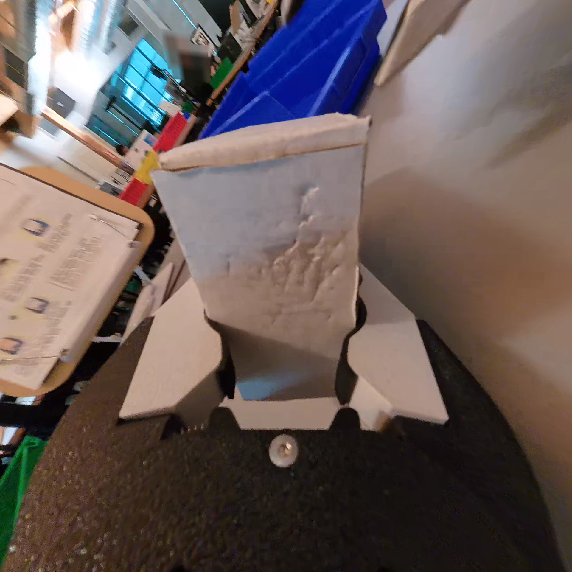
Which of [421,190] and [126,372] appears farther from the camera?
[421,190]

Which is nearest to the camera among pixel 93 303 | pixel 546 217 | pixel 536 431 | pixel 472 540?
pixel 472 540

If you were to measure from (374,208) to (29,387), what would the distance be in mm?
512

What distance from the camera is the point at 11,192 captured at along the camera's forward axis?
15.44 inches

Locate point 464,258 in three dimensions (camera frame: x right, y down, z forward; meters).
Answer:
(0.107, -0.017, 0.144)

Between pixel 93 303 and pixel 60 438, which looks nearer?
pixel 60 438

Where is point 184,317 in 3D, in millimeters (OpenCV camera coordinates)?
(-38, 12, 90)

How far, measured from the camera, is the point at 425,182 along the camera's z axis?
188mm

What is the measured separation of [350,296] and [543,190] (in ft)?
0.47

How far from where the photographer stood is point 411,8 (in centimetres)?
9.7

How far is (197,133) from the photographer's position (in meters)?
4.06

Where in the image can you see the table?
[464, 216]

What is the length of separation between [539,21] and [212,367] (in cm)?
33.2

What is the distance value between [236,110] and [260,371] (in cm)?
57.2

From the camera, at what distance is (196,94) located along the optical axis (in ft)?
10.25

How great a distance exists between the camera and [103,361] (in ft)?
5.26

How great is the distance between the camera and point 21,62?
3.50m

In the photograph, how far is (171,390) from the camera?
0.07 m
